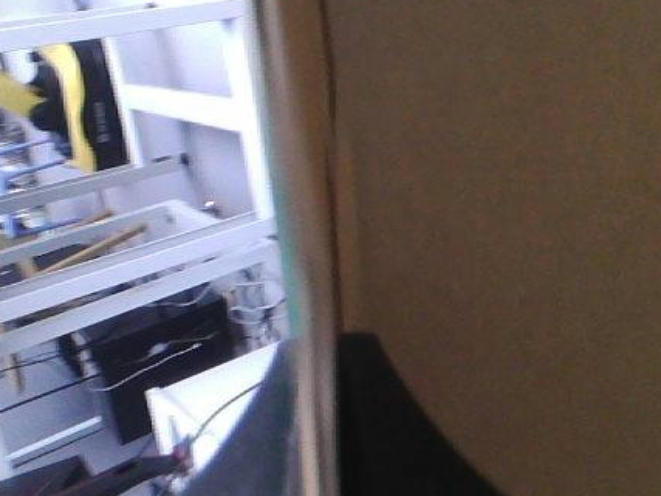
Which is farther from the spot the photo was taken from, point 147,321 or point 140,140? Reply in plain English. Point 140,140 is the more distant one.
Any idea how far point 160,338 is from point 123,65 in cm? Reply in plain English. Straight line: 103 cm.
What depth would a depth sensor at the camera report for point 144,227 in cm? Reply in plain English. Depth: 254 cm.
What is the direct line distance between point 147,321 and point 191,78 in cm? Reply in plain English. I get 72 cm.
What distance separates point 126,335 from the camera in cm? Reply in plain English. Approximately 203 cm.
Depth to point 160,338, please. I need it in cm. Reply in plain English. Roughly 207 cm.
Work out how far point 191,78 is from the camera's viewpoint. I need it in cm. Reply in plain English. That's 222 cm.
Say the depth of point 123,65. I need it in cm. Reply in plain English. The camera is 257 cm from point 123,65.
